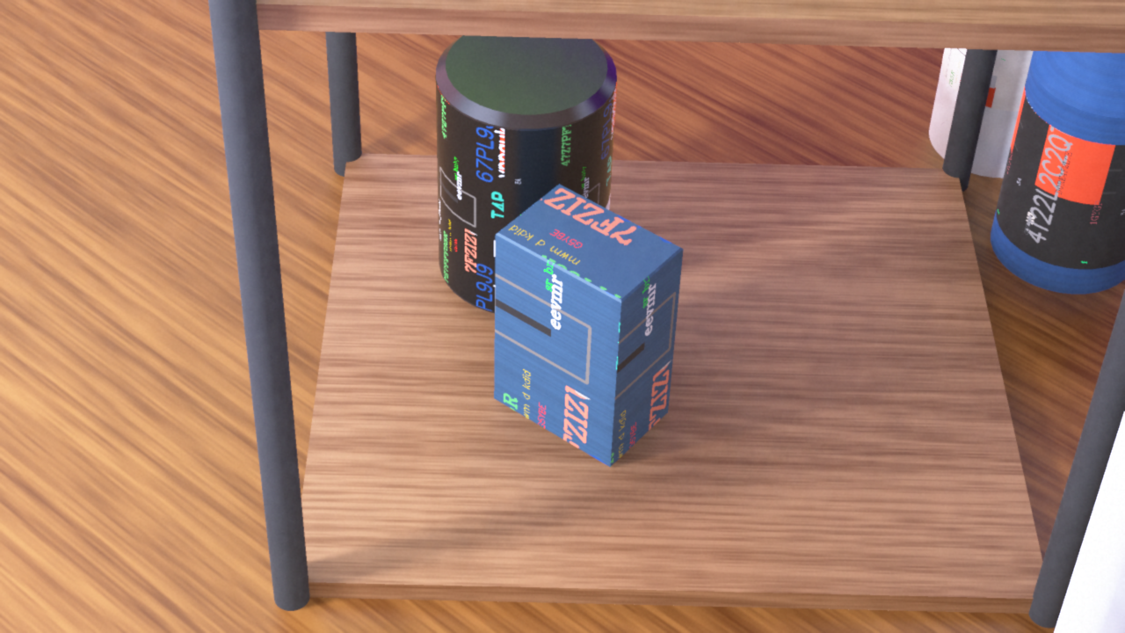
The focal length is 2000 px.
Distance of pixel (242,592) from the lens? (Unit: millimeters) 764
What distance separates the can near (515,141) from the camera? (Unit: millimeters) 795
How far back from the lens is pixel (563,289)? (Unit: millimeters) 759
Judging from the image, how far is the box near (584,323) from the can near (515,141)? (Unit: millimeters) 84
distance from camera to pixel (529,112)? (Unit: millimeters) 792
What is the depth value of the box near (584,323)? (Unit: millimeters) 762
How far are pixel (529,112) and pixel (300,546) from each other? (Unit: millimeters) 193
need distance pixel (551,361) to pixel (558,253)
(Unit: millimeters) 51
